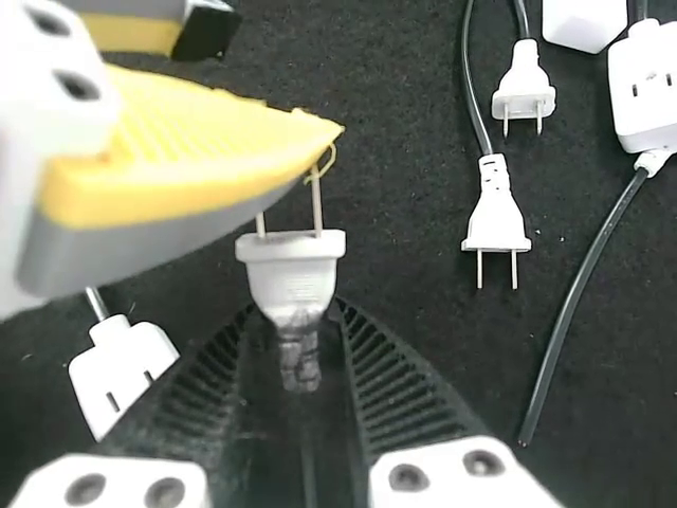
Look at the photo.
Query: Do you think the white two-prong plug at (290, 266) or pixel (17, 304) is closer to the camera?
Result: Pixel (17, 304)
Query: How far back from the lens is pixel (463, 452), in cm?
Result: 7.8 cm
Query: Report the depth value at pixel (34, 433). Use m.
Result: 0.155 m
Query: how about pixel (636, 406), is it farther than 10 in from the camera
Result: No
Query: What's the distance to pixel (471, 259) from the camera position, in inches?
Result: 7.5 in
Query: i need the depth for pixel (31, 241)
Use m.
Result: 0.054 m
